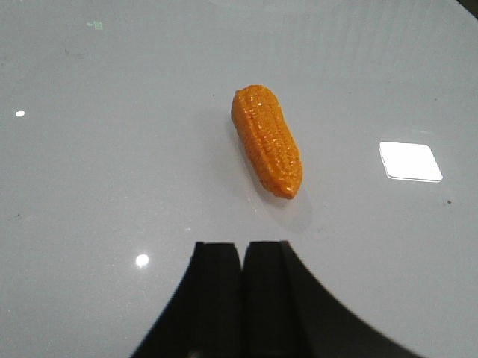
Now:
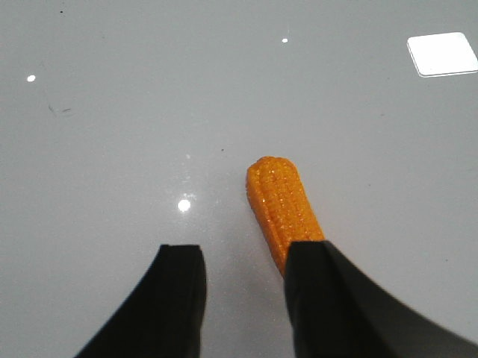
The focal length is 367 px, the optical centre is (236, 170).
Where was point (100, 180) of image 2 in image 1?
[100, 98]
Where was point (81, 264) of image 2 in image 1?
[69, 147]
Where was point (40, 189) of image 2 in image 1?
[43, 96]
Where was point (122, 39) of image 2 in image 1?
[141, 20]
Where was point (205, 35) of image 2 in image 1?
[212, 29]
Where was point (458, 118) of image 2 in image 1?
[411, 104]
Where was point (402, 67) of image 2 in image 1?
[371, 70]
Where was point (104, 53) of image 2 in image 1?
[123, 26]
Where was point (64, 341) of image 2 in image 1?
[39, 194]
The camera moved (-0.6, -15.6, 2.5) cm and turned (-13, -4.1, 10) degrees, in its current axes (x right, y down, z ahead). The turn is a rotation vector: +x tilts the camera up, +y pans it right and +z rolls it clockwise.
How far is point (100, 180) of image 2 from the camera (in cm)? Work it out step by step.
Match in image 1: (100, 98)
Lens distortion: small
Without the rotation = (100, 98) rotated by (13, 4.1, -10) degrees = (103, 34)
Shift in y = 34 − 180 = -146 px
Pixels from centre = 34 − 170 = -136 px
Depth = (focal length × move down − pixels from centre × move ahead) / shift = (367 × (-15.6) − (-136) × 2.5) / (-146) = (-5725.2 − (-340)) / (-146) = -5385.2 / (-146) = 36.9 cm
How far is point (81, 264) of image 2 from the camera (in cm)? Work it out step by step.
Match in image 1: (69, 147)
Lens distortion: small
Without the rotation = (69, 147) rotated by (13, 4.1, -10) degrees = (86, 91)
Shift in y = 91 − 264 = -173 px
Pixels from centre = 91 − 170 = -79 px
Depth = (focal length × move down − pixels from centre × move ahead) / shift = (367 × (-15.6) − (-79) × 2.5) / (-173) = (-5725.2 − (-197.5)) / (-173) = -5527.7 / (-173) = 32.0 cm
